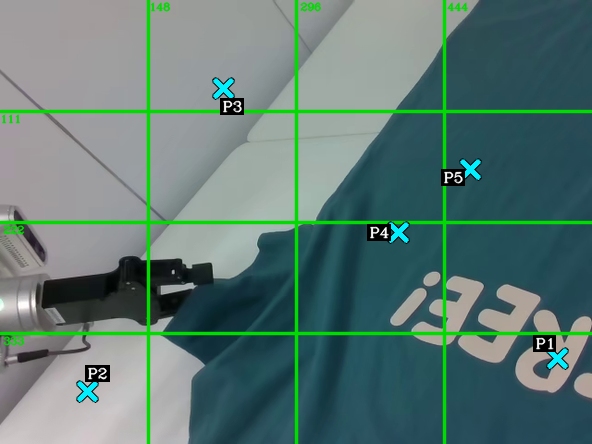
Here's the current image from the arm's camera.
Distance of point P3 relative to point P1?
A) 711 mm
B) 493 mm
A) 711 mm
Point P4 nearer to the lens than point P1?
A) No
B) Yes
A) No
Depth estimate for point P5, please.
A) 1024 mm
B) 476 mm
B) 476 mm
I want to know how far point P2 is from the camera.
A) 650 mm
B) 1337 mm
A) 650 mm
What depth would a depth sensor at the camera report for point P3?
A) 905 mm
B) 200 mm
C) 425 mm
A) 905 mm
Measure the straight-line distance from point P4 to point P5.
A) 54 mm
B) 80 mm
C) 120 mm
B) 80 mm
